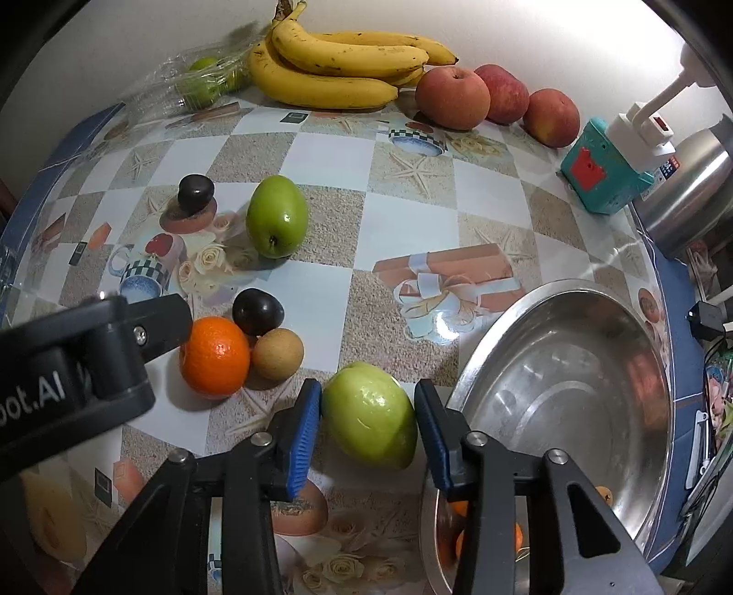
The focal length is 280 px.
**So how far away from us is the surface at (298, 122) in this picture? Round it. Tell me briefly.**
Around 21 cm.

**So how far away from us is the surface at (527, 330) in this picture? Round it. Tell me briefly.**
Around 14 cm.

**So how far away from us is the surface at (271, 206) in this picture? Round it. Tell me briefly.**
Around 14 cm.

**So how far away from us is the surface at (330, 474) in this picture? Round it. Tell me briefly.**
Around 13 cm.

**So how far away from us is the surface at (457, 307) in this picture? Round it. Tell me briefly.**
Around 16 cm.

